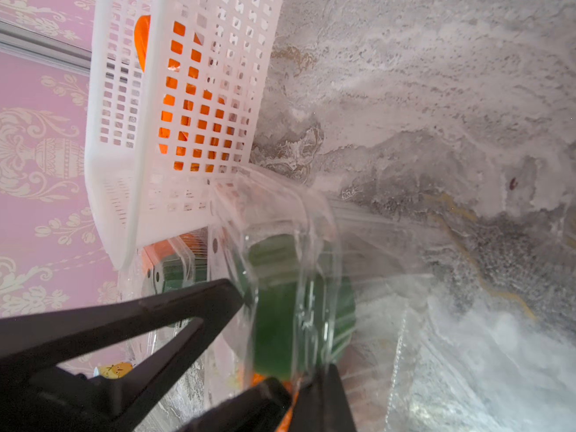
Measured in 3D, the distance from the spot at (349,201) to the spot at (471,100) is 0.09 m.
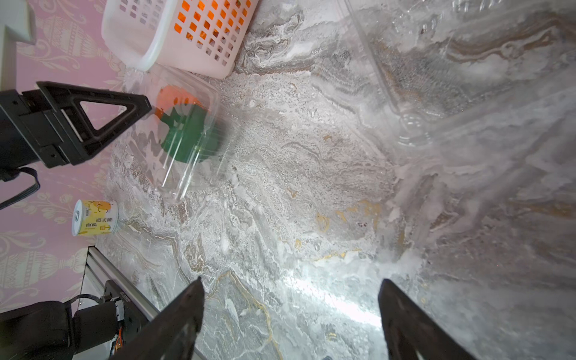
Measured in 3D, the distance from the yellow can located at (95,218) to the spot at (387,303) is 0.59 m.
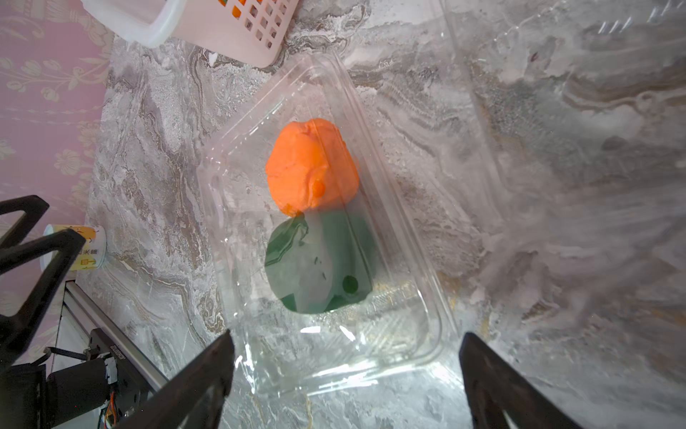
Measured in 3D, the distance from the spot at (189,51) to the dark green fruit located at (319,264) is 0.38 m.
